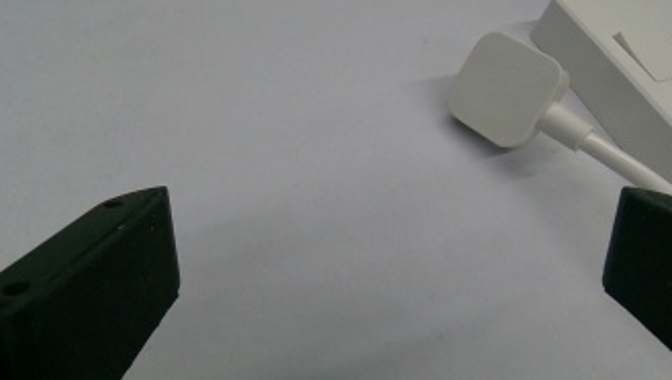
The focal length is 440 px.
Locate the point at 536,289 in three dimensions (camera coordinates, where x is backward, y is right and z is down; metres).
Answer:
(-0.147, 0.069, 0.034)

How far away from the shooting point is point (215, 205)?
0.155 m

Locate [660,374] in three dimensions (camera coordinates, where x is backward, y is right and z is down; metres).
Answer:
(-0.134, 0.104, 0.059)

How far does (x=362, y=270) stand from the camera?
14.6 centimetres

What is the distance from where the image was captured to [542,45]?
0.712ft

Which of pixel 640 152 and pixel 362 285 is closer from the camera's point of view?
pixel 362 285

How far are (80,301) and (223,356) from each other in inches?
2.83

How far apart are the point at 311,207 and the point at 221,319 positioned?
0.157 feet

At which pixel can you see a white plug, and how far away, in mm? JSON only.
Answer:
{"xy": [505, 90], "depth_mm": 163}

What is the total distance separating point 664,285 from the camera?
0.076 meters

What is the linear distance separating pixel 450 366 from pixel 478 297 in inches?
1.00

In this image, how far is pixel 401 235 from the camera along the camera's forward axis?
15.4cm

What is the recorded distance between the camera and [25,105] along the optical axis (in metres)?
0.172

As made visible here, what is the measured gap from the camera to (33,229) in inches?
5.71

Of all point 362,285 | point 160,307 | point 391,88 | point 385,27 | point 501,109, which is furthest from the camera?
point 385,27

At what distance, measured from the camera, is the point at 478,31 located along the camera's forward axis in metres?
0.221

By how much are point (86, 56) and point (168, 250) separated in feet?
0.455

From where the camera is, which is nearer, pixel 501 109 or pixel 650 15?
pixel 501 109
